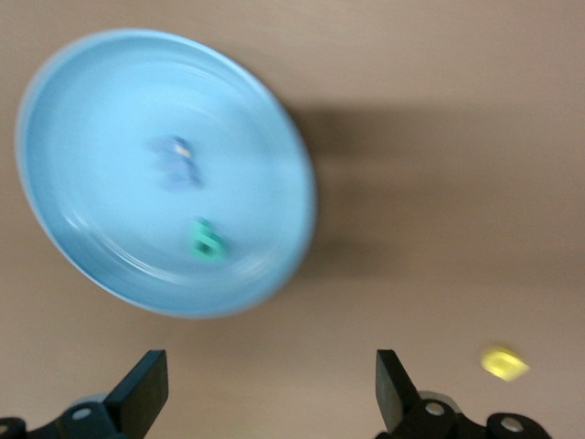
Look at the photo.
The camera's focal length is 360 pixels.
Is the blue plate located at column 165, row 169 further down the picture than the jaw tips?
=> no
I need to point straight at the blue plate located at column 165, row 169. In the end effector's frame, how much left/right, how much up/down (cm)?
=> left: 8.2 and up: 9.3
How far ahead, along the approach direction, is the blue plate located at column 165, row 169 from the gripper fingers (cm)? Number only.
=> 9.6
